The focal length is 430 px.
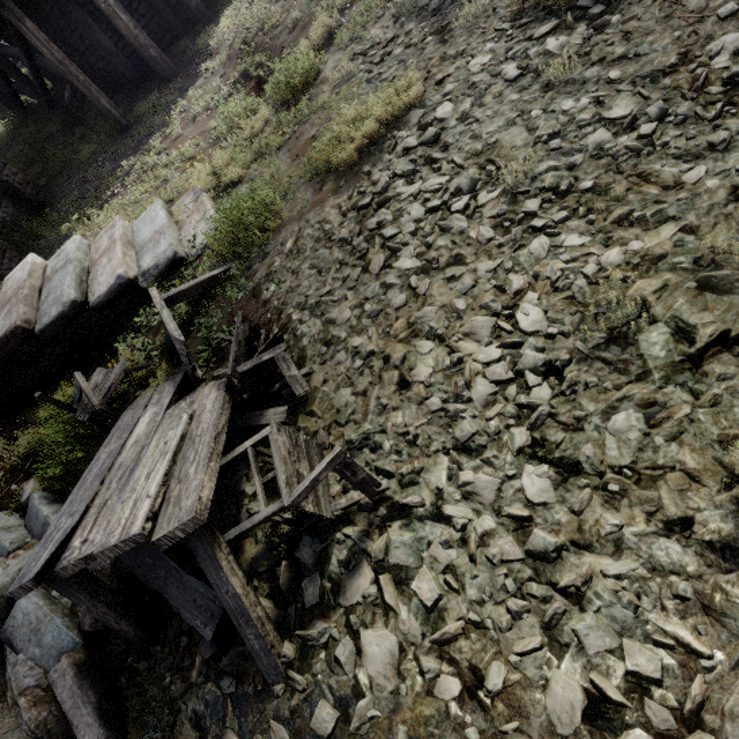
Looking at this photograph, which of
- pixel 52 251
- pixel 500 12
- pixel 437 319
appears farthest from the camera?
pixel 52 251

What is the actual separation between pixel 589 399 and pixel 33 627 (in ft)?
15.9

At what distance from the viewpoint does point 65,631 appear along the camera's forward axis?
374 centimetres

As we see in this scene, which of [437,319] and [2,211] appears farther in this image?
[2,211]

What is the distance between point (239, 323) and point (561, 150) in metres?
3.14

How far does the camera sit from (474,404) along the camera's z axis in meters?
2.96

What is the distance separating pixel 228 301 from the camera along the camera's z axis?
529 cm

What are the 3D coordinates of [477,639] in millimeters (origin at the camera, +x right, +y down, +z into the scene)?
(573, 1429, 2367)

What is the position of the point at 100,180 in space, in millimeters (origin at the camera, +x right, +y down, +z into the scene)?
(-7750, -5469, 12158)

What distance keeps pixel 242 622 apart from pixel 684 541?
2536 millimetres

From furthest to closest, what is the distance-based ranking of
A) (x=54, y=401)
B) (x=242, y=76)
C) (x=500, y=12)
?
(x=242, y=76), (x=500, y=12), (x=54, y=401)

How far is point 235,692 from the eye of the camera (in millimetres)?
2976

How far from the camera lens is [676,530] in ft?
6.98

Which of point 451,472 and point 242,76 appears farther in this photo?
point 242,76

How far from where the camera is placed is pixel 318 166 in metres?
5.63

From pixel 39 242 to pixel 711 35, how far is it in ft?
43.0

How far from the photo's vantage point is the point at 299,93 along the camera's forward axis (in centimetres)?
712

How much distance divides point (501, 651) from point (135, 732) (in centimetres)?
257

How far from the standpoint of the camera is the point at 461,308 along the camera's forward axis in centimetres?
336

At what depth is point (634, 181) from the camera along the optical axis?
306 cm

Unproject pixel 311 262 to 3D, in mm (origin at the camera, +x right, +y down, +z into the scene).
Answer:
(-645, -1190, 4728)

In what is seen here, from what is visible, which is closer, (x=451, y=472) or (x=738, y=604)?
(x=738, y=604)

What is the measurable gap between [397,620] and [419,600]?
7.7 inches
